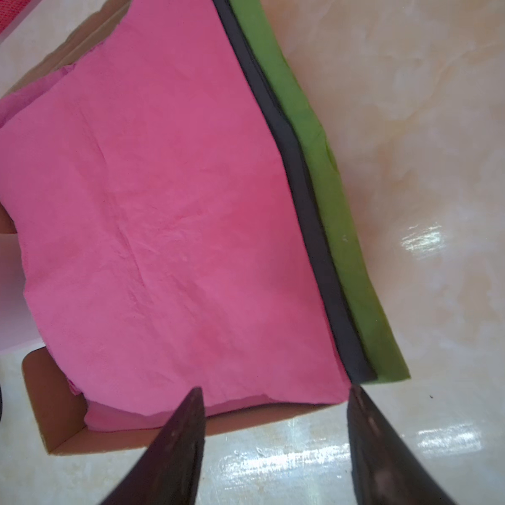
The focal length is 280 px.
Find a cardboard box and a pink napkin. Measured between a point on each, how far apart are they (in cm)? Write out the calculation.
Cardboard box: at (58, 409), depth ≈ 18.3 cm
Pink napkin: at (131, 153), depth ≈ 14.9 cm
Difference across the image ≈ 15.8 cm
Depth difference = 18.3 - 14.9 = 3.4 cm
Total distance = √(difference across the image² + depth difference²) = √(15.8² + 3.4²) = 16.2 cm
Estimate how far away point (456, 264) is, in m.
0.15
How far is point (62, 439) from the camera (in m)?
0.18
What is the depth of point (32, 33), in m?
0.25
